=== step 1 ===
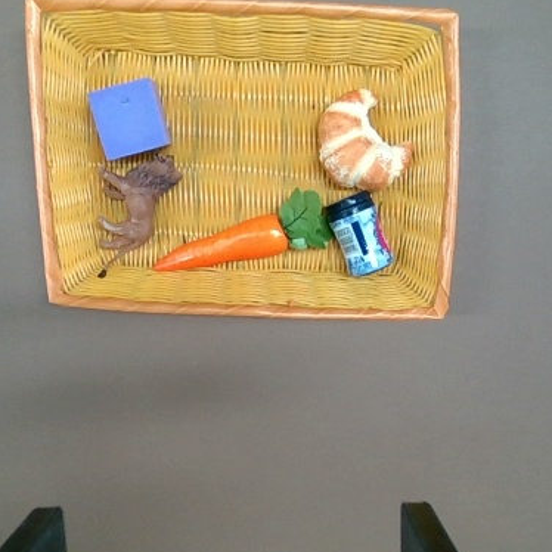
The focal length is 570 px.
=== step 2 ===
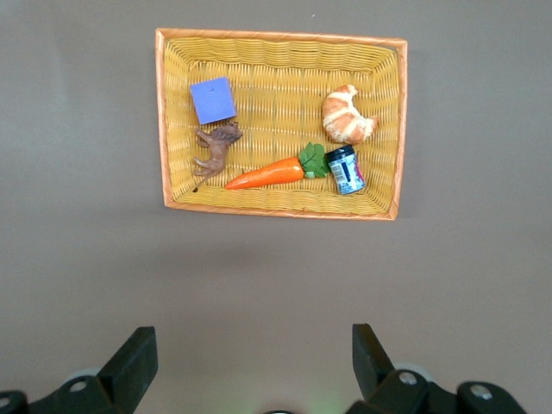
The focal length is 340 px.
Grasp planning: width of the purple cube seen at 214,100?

approximately 6.2 cm

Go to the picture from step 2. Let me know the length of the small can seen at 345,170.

approximately 7.8 cm

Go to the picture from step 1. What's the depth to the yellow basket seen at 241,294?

approximately 57.7 cm

